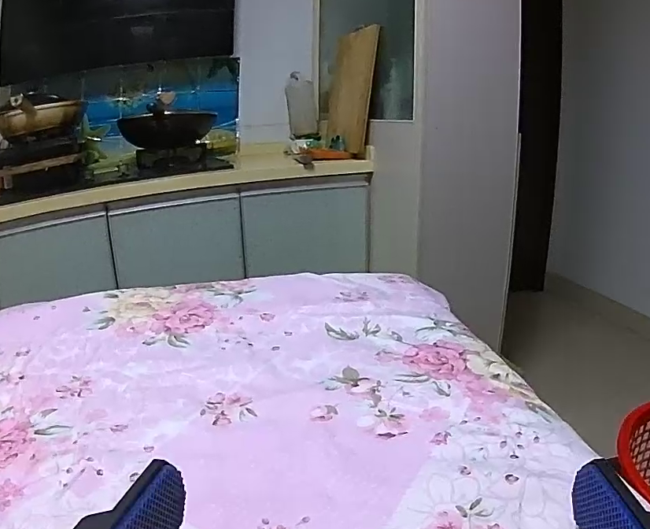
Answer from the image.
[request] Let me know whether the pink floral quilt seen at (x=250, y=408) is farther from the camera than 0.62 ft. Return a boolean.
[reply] true
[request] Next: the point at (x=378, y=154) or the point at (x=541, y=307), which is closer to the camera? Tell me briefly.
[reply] the point at (x=378, y=154)
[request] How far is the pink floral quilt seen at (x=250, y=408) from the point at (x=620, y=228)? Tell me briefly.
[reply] Just about 7.5 ft.
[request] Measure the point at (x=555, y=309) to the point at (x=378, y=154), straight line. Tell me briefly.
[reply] approx 4.8 ft
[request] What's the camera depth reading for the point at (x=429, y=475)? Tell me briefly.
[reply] It's about 1.0 ft away.
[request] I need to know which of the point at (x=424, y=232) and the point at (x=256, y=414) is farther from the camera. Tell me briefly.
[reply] I'd go with the point at (x=424, y=232).
